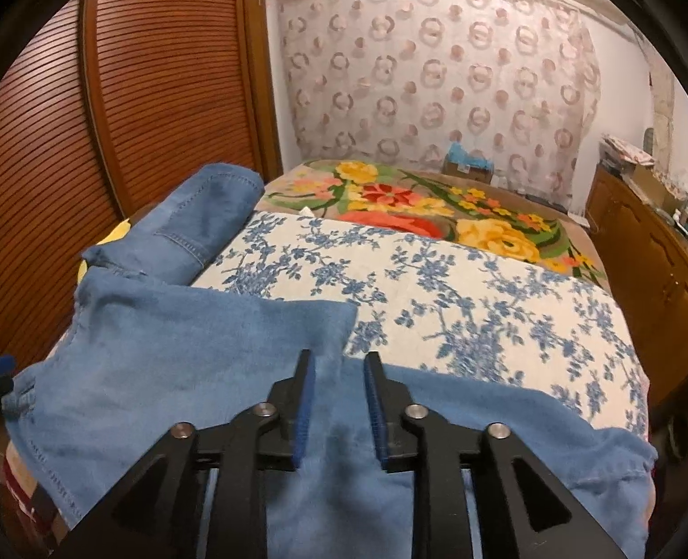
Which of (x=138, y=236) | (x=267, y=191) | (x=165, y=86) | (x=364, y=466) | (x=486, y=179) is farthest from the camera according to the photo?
(x=486, y=179)

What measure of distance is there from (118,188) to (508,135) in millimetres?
2066

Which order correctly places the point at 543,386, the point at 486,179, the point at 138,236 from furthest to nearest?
the point at 486,179 > the point at 138,236 > the point at 543,386

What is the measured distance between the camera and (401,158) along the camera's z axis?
1.829 metres

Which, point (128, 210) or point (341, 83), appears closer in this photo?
point (128, 210)

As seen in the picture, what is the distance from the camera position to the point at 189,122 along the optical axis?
74.1 cm

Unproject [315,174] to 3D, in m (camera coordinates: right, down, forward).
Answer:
(-0.126, -0.479, 1.179)

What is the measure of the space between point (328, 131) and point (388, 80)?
0.618m

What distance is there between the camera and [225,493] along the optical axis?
0.042m

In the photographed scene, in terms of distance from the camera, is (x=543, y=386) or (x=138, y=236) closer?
(x=543, y=386)

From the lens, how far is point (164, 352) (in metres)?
0.160

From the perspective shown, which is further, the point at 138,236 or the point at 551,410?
the point at 138,236

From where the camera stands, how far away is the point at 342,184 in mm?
1108

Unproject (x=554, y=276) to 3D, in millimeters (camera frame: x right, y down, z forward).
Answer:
(261, -6, 266)

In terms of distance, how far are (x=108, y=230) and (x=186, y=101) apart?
20.29 inches

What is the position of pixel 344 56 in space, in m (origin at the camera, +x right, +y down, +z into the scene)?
(0.013, -1.558, 1.434)

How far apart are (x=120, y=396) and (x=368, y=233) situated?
312 millimetres

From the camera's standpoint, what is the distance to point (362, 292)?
0.260 m

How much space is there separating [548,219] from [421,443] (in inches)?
50.60

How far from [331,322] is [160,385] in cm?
13.0

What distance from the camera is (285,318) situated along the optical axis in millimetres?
179

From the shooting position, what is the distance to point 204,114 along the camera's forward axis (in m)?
0.790

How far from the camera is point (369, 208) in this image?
96.3 centimetres
